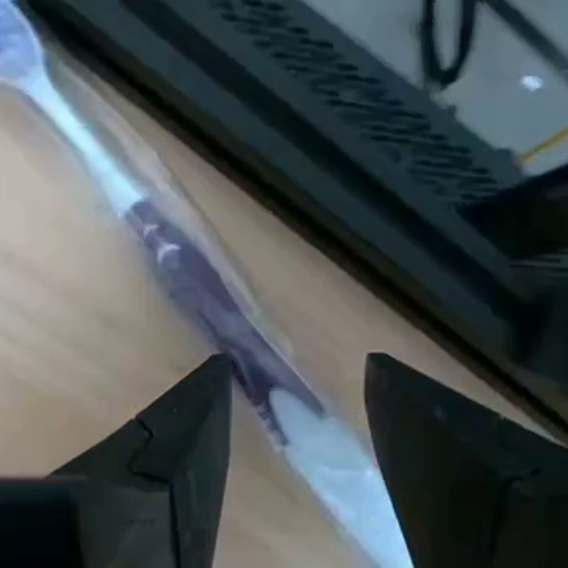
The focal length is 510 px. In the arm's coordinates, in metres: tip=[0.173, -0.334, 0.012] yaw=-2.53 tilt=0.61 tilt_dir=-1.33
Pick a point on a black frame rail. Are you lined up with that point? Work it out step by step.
Black frame rail: at (373, 142)
Where the gripper would land if lowered vertically: (284, 373)
Offset right in the picture ≈ 0.017 m
Offset up in the picture ≈ 0.053 m
Picture right, in the arm's axes = (cos(yaw), sin(yaw)) = (cos(-2.53), sin(-2.53)) = (-0.819, -0.574)
Picture up, in the arm's axes = (-sin(yaw), cos(yaw)) = (0.574, -0.819)
Move = offset right * picture right + offset up * picture up = 0.017 * (-0.819, -0.574) + 0.053 * (0.574, -0.819) = (0.016, -0.053) m
Goal = tip + move = (0.173, -0.334) + (0.016, -0.053) = (0.189, -0.387) m
Distance to move = sqrt(0.016^2 + (-0.053)^2) = 0.055 m
Lined up (within 0.02 m)? 0.055 >= 0.02, so no
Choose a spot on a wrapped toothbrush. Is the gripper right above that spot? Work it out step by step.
Wrapped toothbrush: at (190, 284)
Where the gripper would land if lowered vertically: (284, 373)
Offset right in the picture ≈ -0.023 m
Offset up in the picture ≈ 0.020 m
Picture right, in the arm's axes = (cos(yaw), sin(yaw)) = (cos(-2.53), sin(-2.53)) = (-0.819, -0.574)
Picture up, in the arm's axes = (-sin(yaw), cos(yaw)) = (0.574, -0.819)
Move = offset right * picture right + offset up * picture up = -0.023 * (-0.819, -0.574) + 0.020 * (0.574, -0.819) = (0.030, -0.003) m
Goal = tip + move = (0.173, -0.334) + (0.030, -0.003) = (0.203, -0.337) m
Distance to move = sqrt(0.030^2 + (-0.003)^2) = 0.030 m
Lined up (within 0.02 m)? 0.030 >= 0.02, so no
